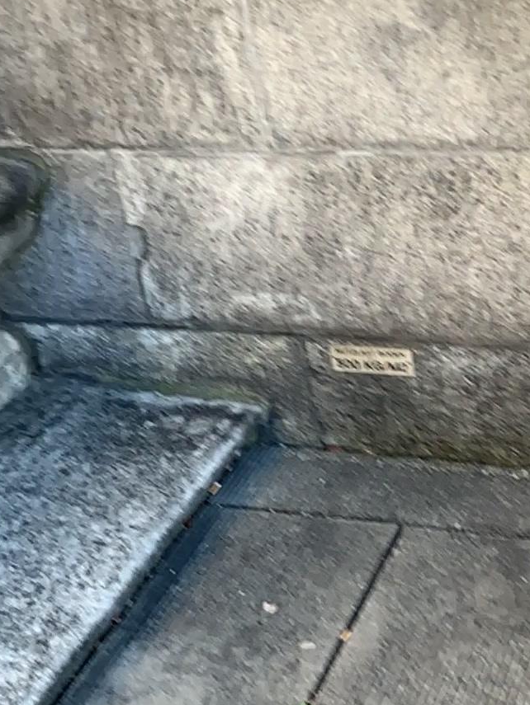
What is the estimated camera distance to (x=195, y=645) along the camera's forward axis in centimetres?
235

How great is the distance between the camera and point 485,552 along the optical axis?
244cm

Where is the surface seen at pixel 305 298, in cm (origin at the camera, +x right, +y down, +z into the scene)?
(8, -11, 265)

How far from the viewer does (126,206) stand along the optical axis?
2.73 metres

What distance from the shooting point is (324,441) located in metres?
2.79

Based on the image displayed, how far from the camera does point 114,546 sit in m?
2.47

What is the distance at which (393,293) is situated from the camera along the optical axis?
2.55 m

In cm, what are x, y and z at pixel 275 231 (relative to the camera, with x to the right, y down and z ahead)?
(2, -24, 260)

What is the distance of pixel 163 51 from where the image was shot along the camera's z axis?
8.20 ft

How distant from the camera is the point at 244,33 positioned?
2.41 metres

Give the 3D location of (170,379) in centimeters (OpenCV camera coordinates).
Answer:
(-21, 6, 289)

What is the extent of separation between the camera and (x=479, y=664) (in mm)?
2179
